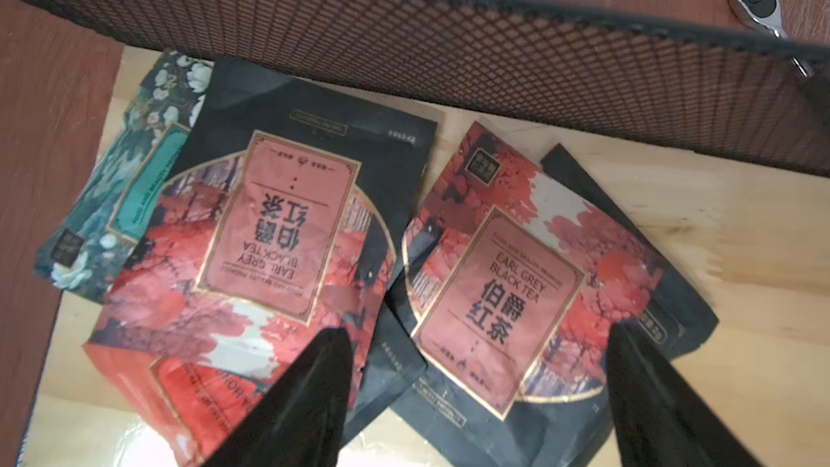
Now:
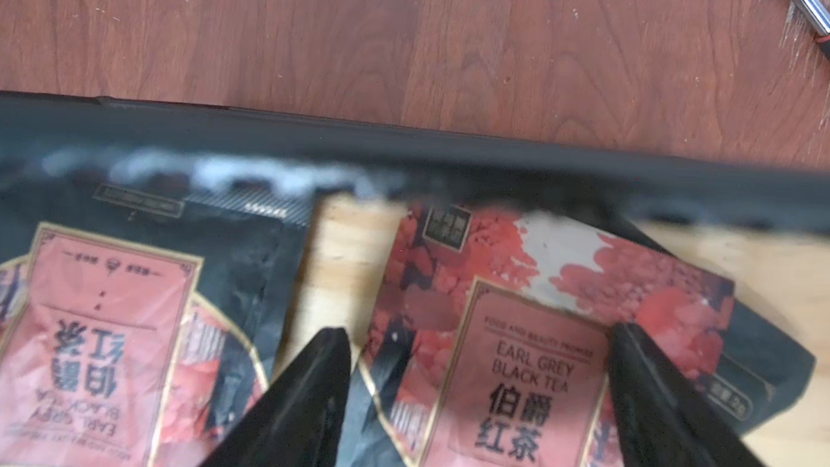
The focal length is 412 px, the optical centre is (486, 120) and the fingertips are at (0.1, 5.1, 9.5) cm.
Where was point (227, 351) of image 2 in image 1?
[372, 227]
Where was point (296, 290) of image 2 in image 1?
[414, 196]
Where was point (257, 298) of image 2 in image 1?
[393, 194]
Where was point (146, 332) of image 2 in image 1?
[321, 207]
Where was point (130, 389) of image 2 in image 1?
[307, 246]
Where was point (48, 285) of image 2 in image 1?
[259, 170]
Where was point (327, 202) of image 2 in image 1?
[440, 136]
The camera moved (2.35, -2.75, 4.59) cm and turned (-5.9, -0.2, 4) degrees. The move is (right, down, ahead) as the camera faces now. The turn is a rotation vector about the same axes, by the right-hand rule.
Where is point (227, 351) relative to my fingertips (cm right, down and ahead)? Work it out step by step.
Match in image 1: (372, 227)
Lens distortion: small
Corrected for the turn = (372, 227) rotated by (5.9, 0.2, -4) degrees = (382, 190)
Parallax in y = 190 - 351 = -161 px
Pixels from centre = 190 - 120 = 70 px
Depth = (focal length * move down - pixels from centre * move ahead) / parallax = (412 * (-2.75) - 70 * 4.59) / (-161) = (-1133 - 321.3) / (-161) = -1454.3 / (-161) = 9.0 cm
Right of the camera: about -5.7 cm
Down from the camera: about 4.7 cm
From the fingertips = (right, down, depth) - fingertips = (-5.7, 4.7, 9.0) - (0.1, 5.1, 9.5) = (-5.8, -0.4, -0.5) cm
Between the fingers? no
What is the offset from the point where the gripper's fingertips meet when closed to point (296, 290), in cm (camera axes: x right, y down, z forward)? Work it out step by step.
Match in image 1: (414, 196)
Lens distortion: small
Corrected for the turn = (414, 196) rotated by (5.9, 0.2, -4) degrees = (420, 157)
Parallax in y = 157 - 290 = -133 px
Pixels from centre = 157 - 120 = 37 px
Depth = (focal length * move down - pixels from centre * move ahead) / parallax = (412 * (-2.75) - 37 * 4.59) / (-133) = (-1133 - 169.83) / (-133) = -1302.83 / (-133) = 9.8 cm
Right of the camera: about -4.5 cm
Down from the camera: about 3.8 cm
From the fingertips = (right, down, depth) - fingertips = (-4.5, 3.8, 9.8) - (0.1, 5.1, 9.5) = (-4.6, -1.3, 0.3) cm
Between the fingers? maybe
